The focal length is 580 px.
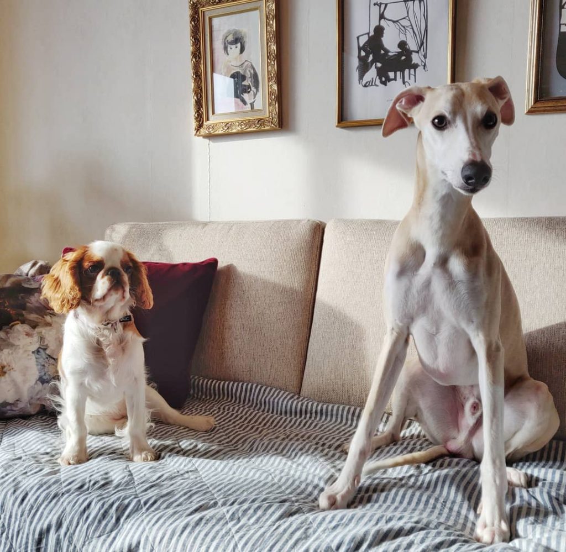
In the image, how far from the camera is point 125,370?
1.44 m

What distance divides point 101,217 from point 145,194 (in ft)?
0.88

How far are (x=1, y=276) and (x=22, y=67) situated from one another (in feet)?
4.76

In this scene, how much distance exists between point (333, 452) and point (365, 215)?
3.16ft

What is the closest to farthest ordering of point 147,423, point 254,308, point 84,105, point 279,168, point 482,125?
point 482,125 → point 147,423 → point 254,308 → point 279,168 → point 84,105

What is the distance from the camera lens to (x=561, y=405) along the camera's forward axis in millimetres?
1435

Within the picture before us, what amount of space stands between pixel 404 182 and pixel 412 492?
1149 mm

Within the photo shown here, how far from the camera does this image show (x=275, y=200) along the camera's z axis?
2299mm

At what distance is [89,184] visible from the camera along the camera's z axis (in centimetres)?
270

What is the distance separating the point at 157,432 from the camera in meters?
1.60

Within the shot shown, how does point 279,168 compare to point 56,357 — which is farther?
point 279,168

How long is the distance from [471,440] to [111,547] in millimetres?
829

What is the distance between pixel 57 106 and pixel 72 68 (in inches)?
7.6

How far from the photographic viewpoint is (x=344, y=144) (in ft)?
6.98

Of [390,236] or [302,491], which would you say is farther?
[390,236]

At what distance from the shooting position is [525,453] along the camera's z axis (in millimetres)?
1329

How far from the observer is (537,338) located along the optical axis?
148cm

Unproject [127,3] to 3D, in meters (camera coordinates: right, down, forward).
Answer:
(-0.67, -1.17, 2.50)

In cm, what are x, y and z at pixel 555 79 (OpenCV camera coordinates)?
(83, -60, 177)

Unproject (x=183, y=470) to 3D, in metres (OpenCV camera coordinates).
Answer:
(-0.23, 0.44, 1.32)

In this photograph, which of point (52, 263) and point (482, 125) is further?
point (52, 263)

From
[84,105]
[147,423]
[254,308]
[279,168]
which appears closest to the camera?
[147,423]

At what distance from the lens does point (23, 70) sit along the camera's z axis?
110 inches
